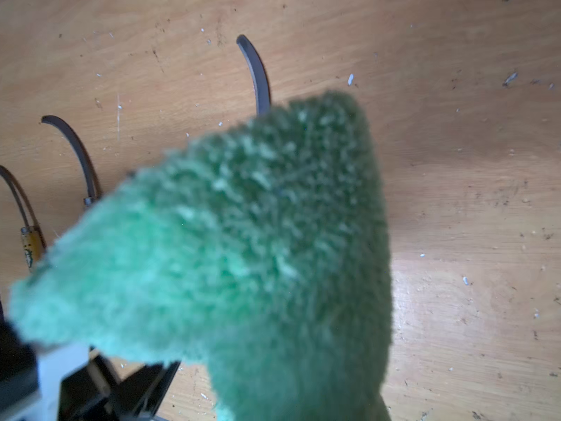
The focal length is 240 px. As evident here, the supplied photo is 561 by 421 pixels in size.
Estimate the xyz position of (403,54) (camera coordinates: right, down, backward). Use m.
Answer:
(0.096, -0.113, -0.175)

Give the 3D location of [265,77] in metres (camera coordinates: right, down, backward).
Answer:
(-0.013, -0.119, -0.227)

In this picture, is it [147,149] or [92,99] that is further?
[92,99]

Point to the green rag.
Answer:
(249, 236)

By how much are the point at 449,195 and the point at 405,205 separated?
0.03 metres

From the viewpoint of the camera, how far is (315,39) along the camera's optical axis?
203 mm

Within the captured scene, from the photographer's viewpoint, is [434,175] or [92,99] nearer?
[434,175]

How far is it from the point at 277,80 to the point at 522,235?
230 millimetres

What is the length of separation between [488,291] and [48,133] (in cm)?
59.7

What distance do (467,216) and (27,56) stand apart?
62.6cm

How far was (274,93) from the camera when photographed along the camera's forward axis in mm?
225

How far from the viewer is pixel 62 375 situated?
14.4 cm

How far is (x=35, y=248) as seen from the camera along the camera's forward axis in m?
0.44

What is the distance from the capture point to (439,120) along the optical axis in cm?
17.0

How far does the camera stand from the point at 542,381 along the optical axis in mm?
162

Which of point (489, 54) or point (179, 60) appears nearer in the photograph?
point (489, 54)

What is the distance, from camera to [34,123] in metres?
0.41

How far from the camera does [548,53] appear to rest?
5.50 inches
